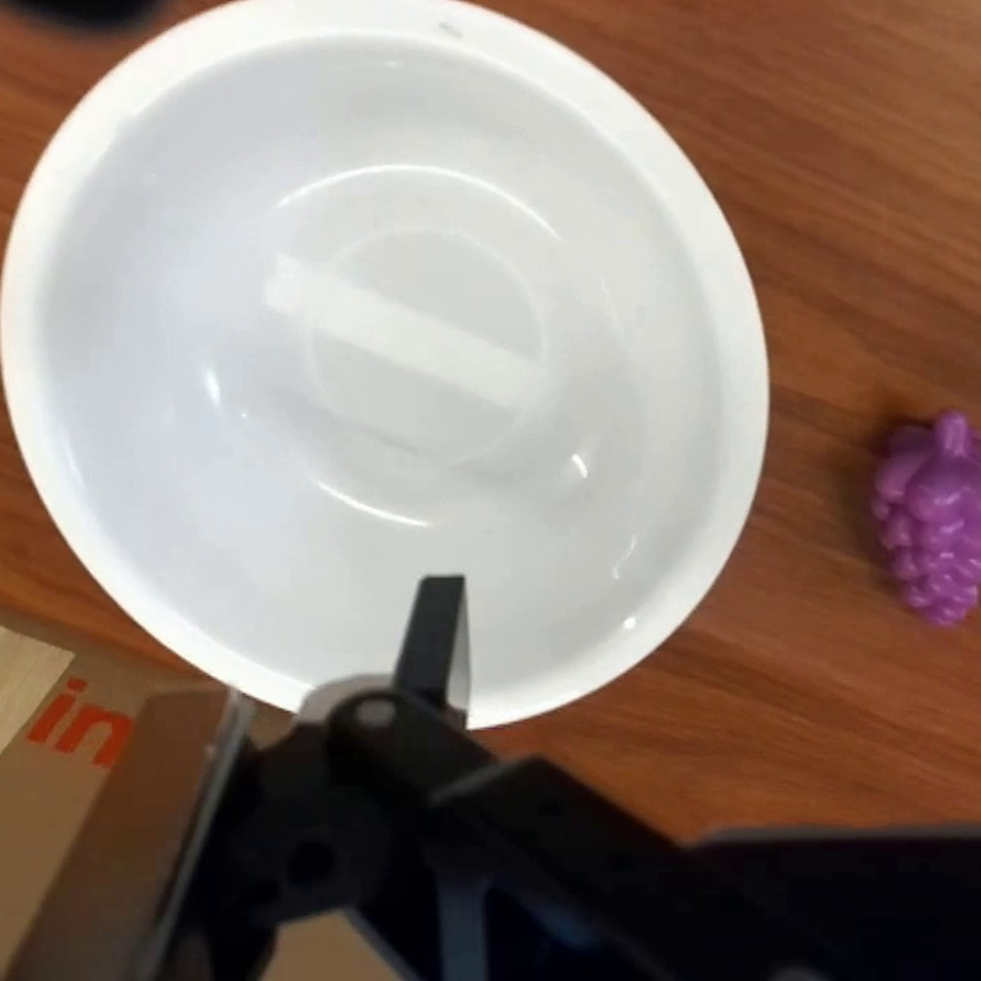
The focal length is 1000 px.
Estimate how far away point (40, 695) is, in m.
0.400
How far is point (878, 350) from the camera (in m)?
0.330
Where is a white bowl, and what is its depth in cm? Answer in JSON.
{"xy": [384, 369], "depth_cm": 34.3}
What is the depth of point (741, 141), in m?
0.310
